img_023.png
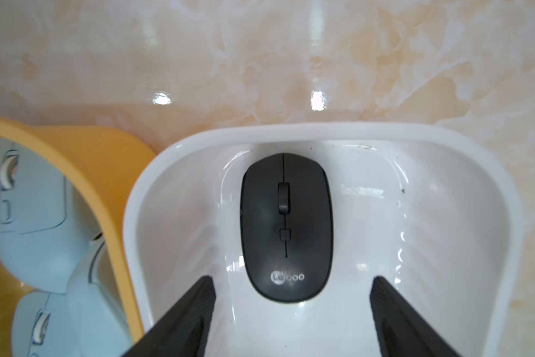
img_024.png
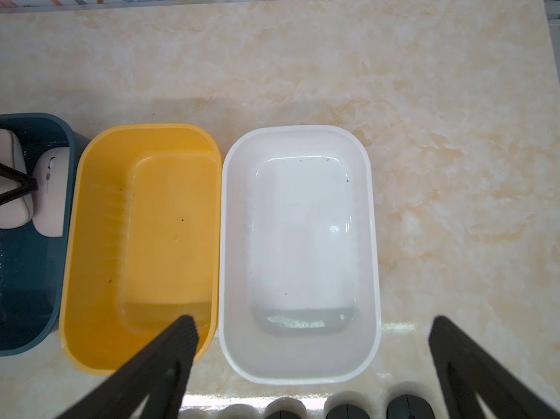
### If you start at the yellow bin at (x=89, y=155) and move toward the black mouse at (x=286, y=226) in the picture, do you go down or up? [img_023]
down

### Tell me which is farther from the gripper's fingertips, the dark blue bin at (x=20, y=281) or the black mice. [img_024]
the dark blue bin

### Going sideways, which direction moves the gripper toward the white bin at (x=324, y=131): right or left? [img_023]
right

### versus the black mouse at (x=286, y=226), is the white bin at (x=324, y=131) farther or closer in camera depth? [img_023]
closer

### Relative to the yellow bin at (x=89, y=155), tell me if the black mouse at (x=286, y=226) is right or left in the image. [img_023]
right

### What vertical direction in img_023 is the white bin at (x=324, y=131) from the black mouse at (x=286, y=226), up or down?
up

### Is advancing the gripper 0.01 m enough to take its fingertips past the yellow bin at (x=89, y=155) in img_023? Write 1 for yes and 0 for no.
0

